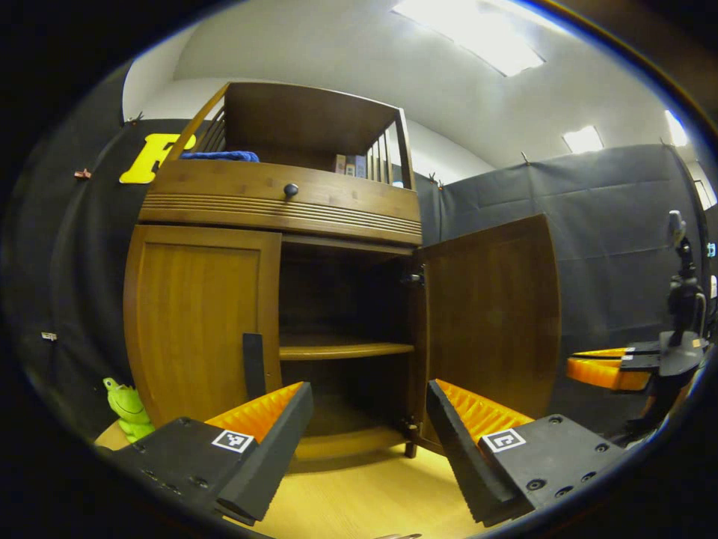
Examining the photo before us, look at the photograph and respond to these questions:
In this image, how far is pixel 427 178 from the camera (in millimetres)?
1445

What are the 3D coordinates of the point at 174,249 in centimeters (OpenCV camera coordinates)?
(-30.3, -3.8, 30.8)

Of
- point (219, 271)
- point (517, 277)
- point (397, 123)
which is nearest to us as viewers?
point (517, 277)

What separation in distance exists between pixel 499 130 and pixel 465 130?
374 millimetres

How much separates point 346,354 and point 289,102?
0.843 metres

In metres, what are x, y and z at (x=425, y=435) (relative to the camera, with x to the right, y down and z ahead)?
(0.146, 0.426, 0.405)

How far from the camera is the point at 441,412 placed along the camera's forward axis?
101 mm

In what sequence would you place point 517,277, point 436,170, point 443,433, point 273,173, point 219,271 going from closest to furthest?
point 443,433, point 517,277, point 219,271, point 273,173, point 436,170

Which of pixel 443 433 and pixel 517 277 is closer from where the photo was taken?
pixel 443 433

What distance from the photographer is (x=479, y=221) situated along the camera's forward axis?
122.8 centimetres

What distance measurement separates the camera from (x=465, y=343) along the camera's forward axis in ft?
1.172

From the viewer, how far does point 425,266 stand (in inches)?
18.20

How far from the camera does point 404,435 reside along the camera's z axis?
0.464 m

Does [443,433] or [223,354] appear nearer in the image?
[443,433]

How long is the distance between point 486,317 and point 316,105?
2.729 ft

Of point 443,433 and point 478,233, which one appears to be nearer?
point 443,433

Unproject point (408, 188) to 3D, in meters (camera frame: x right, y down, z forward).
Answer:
(0.122, -0.230, 0.556)

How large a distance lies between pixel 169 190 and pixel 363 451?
0.751 m

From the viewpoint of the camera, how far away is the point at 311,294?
0.737m

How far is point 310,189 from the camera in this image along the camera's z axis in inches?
16.71

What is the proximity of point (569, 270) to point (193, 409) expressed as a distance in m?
1.388

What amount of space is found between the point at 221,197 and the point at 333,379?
2.440 ft

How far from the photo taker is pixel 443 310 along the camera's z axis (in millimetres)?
413
